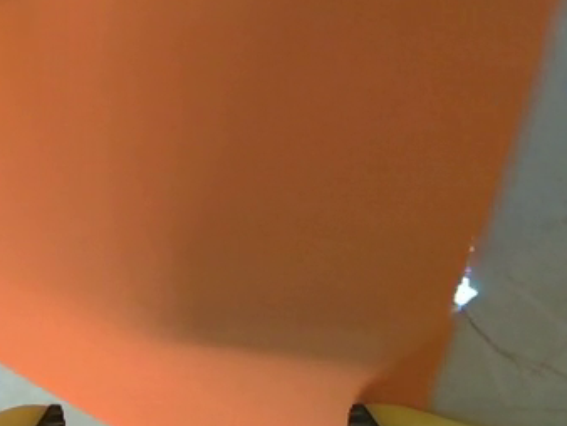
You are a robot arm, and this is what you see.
1. Distance of the spot at pixel (145, 247) from the lens? I need it in metres.
The depth is 0.102 m.
2. Which one is deeper in the image, the spot at pixel (31, 264) or the spot at pixel (348, 257)?
I think the spot at pixel (31, 264).
3. What's the length of the vector from the spot at pixel (145, 247) to the spot at pixel (193, 398)? I need it in metres.
About 0.028 m.
4. Give the depth of the spot at pixel (27, 423) relative to the camera. I need it in metres.
Roughly 0.079 m from the viewpoint.
5. distance from camera to the spot at pixel (235, 64)? I need it in metres.
Close to 0.081 m.
6. In this picture, how far from the camera is the spot at pixel (193, 398)? I need it in metres.
The depth is 0.112 m.
7. Any idea how far the spot at pixel (27, 423) is from the spot at pixel (348, 257)? I need it in metres.
Best guess: 0.045 m.
8. I want to know how far the spot at pixel (329, 22) is from the camera. I need it in metres.
Somewhere near 0.074 m.
